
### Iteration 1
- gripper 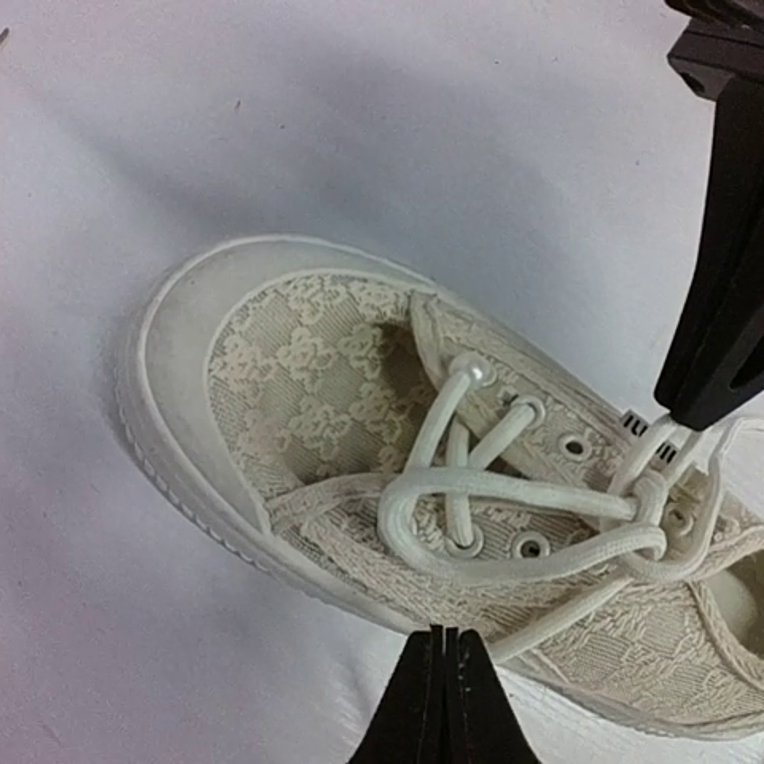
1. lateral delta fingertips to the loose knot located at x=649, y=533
Right by 4.4 cm

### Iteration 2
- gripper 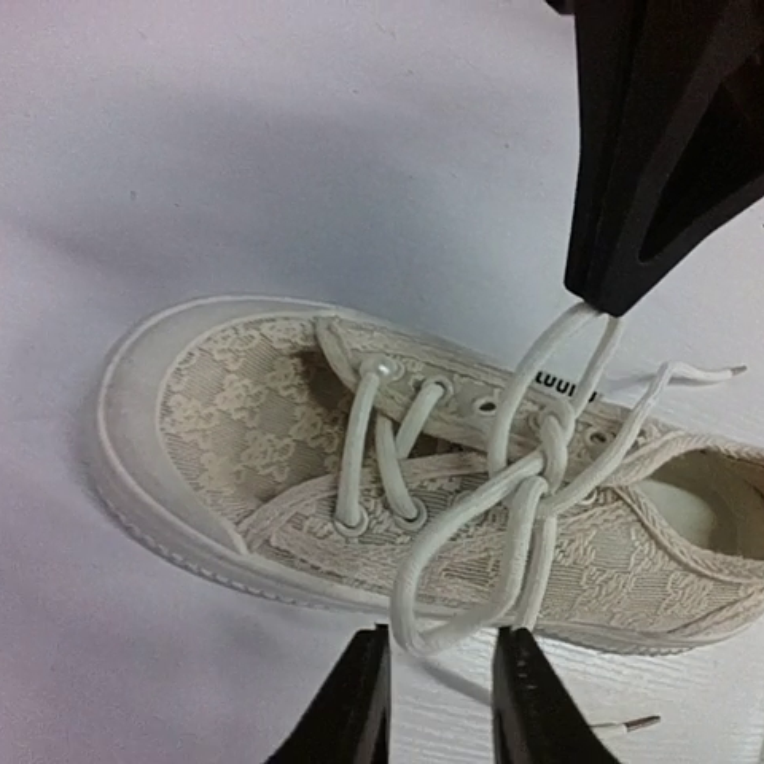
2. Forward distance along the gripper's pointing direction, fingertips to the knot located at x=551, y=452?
4.7 cm
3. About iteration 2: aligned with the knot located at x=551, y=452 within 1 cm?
No
